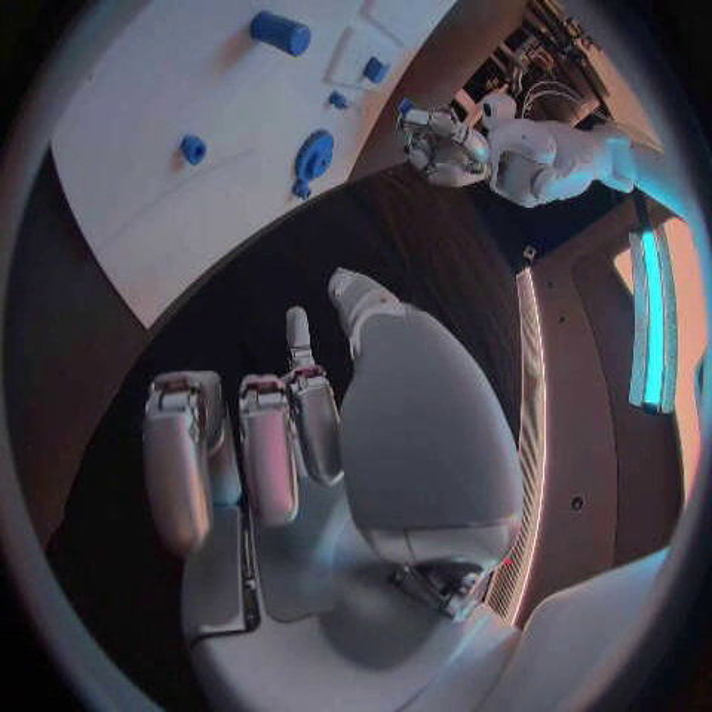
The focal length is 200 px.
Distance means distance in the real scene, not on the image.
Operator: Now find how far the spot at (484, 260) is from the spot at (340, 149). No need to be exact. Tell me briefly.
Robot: I'd say 183 centimeters.
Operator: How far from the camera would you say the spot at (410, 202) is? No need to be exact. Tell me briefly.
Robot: About 110 centimeters from the camera.
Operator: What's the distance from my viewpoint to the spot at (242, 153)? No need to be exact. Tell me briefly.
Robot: Estimated at 12 centimeters.
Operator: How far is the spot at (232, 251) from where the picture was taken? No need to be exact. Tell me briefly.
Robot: That's 22 centimeters.
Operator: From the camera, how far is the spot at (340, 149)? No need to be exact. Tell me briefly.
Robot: Looks like 24 centimeters.
